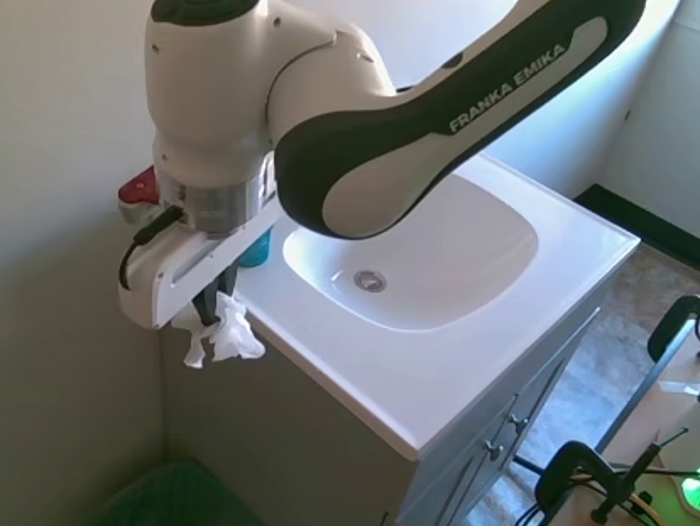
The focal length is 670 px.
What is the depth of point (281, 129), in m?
0.447
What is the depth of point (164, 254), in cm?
51.8
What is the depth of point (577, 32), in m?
0.393
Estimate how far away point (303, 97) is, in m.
0.440
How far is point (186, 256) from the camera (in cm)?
54.1
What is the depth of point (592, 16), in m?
0.389
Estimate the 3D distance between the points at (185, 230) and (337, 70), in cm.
18.0
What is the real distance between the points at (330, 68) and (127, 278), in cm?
21.9
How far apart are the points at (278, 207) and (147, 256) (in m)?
0.164
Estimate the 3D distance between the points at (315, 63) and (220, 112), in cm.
7.3
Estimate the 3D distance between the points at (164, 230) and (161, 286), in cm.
4.5
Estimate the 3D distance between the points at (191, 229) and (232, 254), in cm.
7.5
